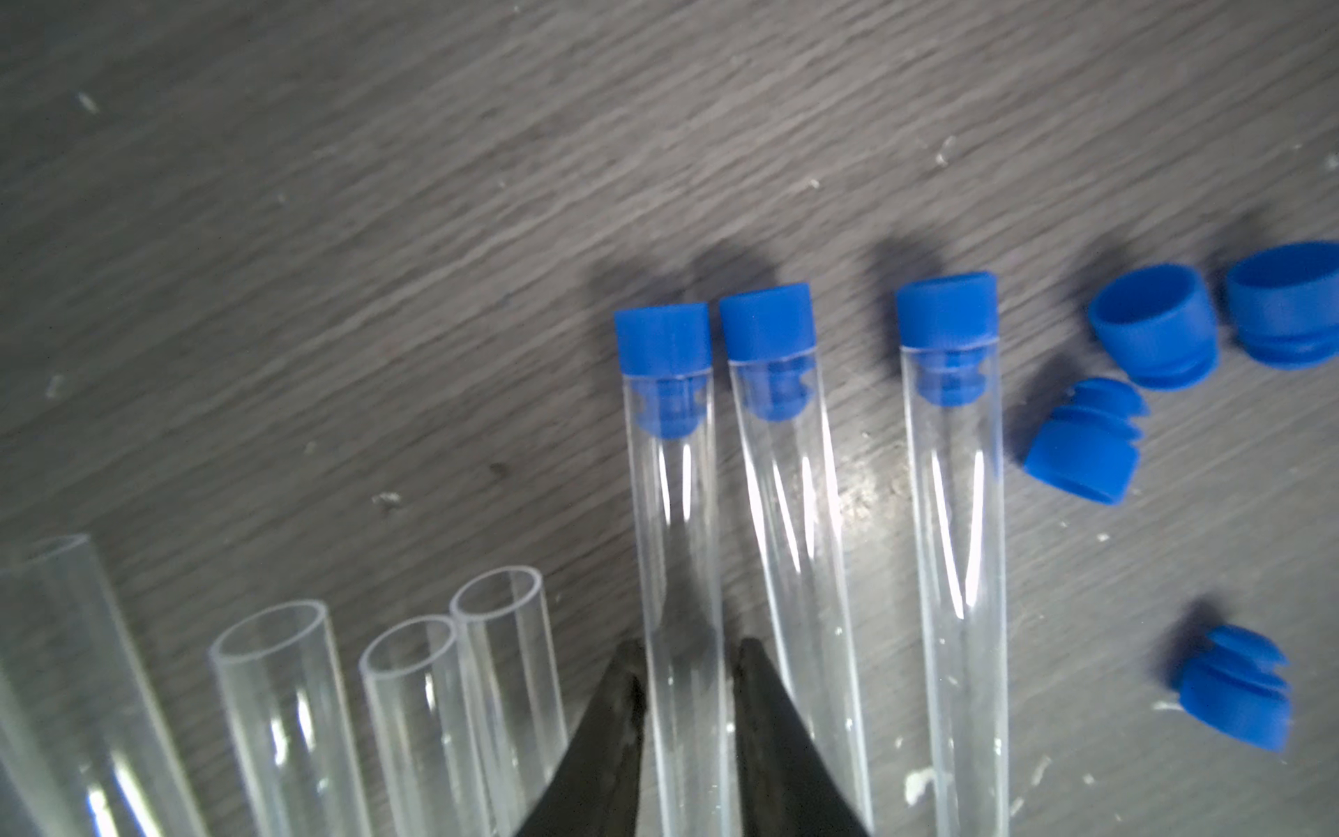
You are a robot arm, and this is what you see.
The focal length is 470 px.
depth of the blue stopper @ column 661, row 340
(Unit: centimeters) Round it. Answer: approximately 8 centimeters
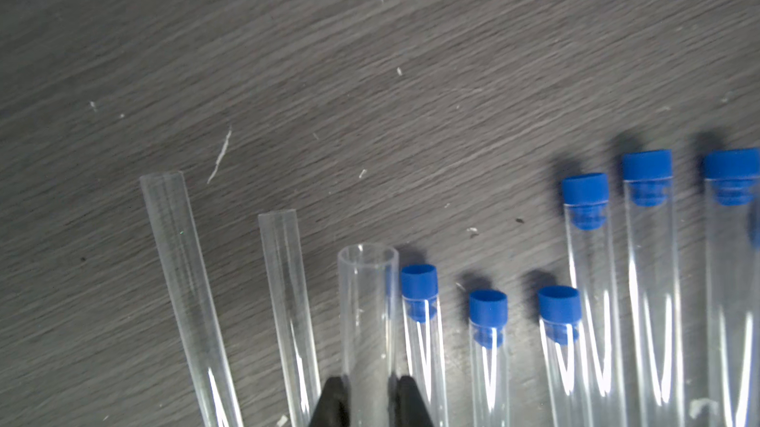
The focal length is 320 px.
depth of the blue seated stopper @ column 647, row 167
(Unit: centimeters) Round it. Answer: approximately 13 centimeters
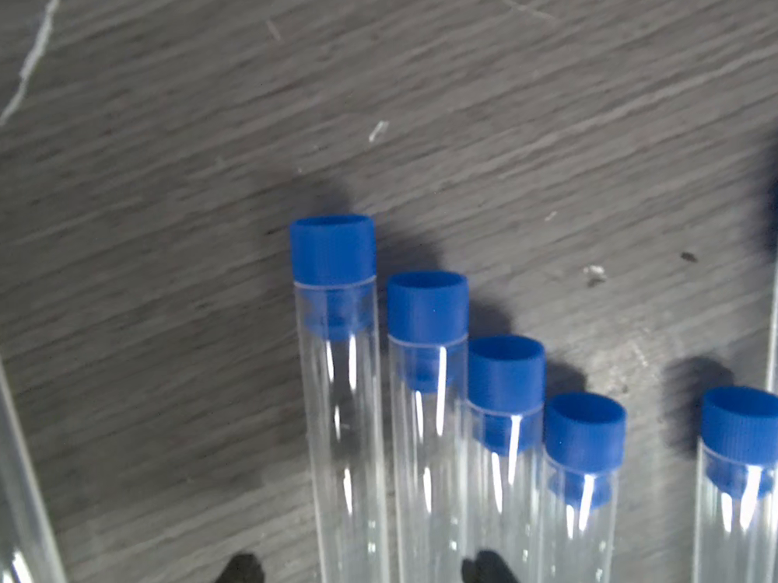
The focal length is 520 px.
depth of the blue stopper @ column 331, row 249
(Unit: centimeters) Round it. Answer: approximately 9 centimeters
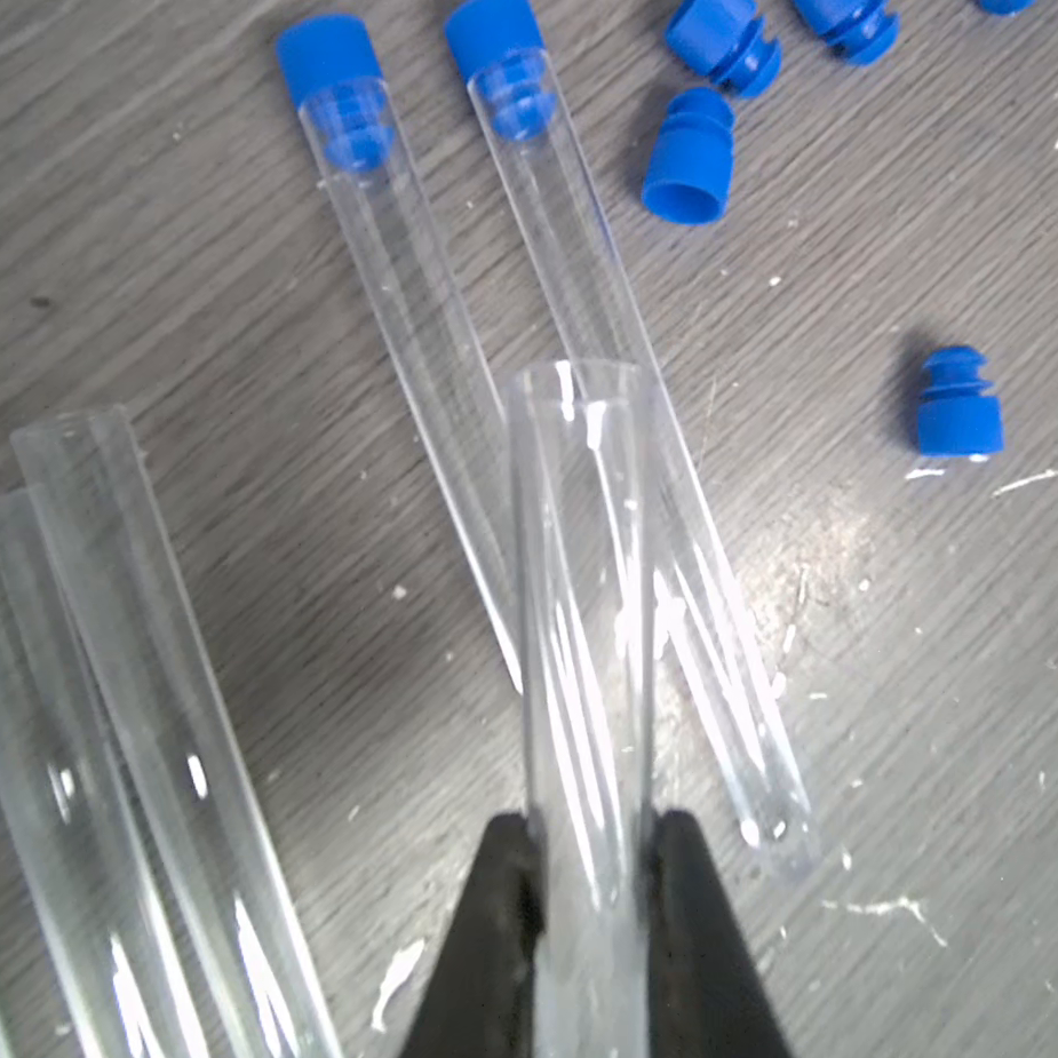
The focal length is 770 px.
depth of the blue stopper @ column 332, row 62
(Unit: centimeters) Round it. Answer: approximately 12 centimeters
